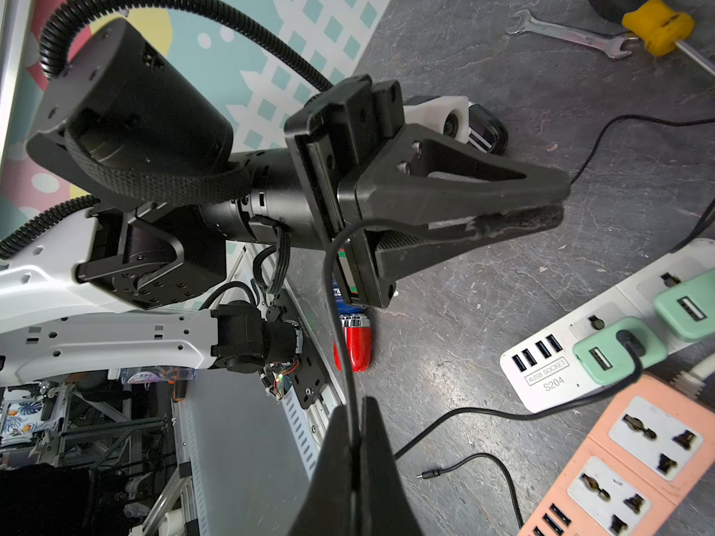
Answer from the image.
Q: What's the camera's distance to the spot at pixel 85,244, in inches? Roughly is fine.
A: 7 in.
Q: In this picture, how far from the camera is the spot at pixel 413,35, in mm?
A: 456 mm.
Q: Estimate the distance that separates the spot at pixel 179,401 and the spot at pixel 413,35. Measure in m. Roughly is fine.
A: 0.98 m.
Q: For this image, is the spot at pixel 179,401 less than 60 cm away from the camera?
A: No.
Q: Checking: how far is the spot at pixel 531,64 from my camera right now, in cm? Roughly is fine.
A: 32 cm.
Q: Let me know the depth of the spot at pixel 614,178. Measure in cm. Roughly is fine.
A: 26 cm.
